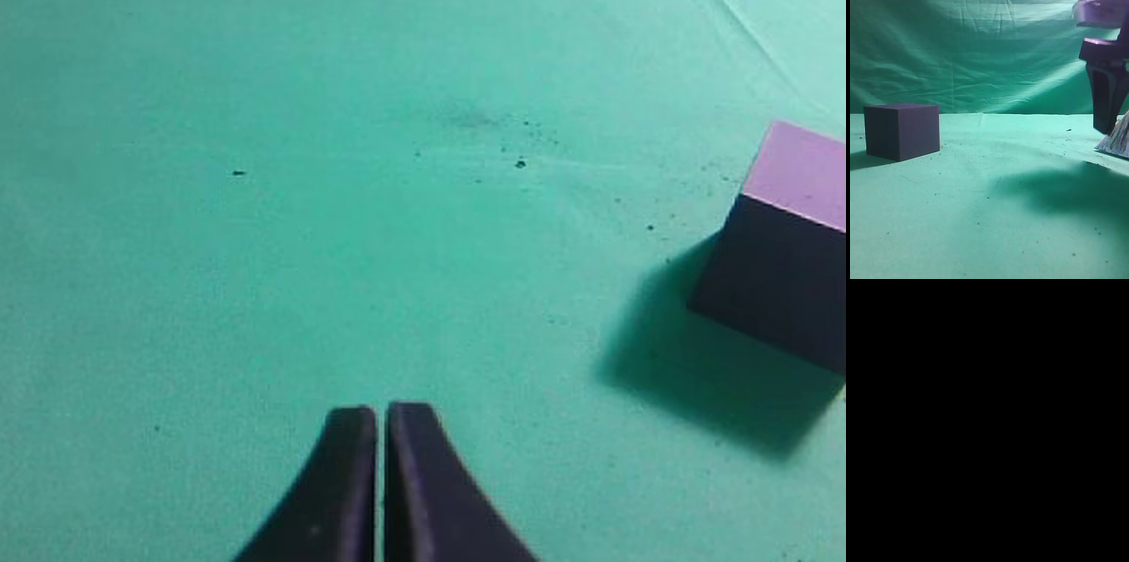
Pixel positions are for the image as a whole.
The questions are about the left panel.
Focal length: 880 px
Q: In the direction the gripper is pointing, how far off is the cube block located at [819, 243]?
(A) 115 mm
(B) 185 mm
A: (B)
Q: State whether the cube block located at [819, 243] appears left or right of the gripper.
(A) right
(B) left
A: (A)
